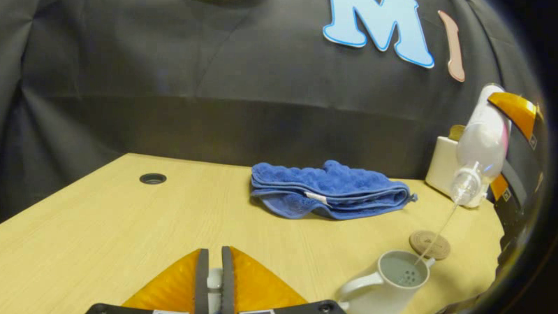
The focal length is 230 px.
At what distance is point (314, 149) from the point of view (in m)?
0.583

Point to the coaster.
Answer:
[424,240]

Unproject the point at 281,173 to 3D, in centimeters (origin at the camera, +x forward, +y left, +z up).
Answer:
(41.5, -0.6, -3.5)

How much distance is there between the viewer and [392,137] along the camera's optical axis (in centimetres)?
59.5

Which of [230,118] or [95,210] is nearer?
[95,210]

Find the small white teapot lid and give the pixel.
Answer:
(214, 284)

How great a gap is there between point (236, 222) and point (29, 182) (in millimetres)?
657

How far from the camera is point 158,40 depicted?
0.414 m

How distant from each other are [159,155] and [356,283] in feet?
1.849

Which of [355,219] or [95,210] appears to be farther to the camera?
[355,219]

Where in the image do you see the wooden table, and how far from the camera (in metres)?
(101,232), 0.209 metres

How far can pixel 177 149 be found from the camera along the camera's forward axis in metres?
0.540

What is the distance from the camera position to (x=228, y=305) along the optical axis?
0.075 m

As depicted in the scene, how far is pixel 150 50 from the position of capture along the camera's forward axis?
1.366 ft

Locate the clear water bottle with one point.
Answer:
(480,142)

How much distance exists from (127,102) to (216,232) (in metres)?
0.435

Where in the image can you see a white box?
[442, 165]

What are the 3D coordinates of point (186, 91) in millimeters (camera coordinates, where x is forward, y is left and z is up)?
(477, 212, 180)

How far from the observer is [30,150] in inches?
13.09

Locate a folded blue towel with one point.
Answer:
(328, 189)

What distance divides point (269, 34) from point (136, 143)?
479mm

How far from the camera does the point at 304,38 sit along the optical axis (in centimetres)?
49.0

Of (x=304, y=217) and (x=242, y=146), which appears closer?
(x=304, y=217)
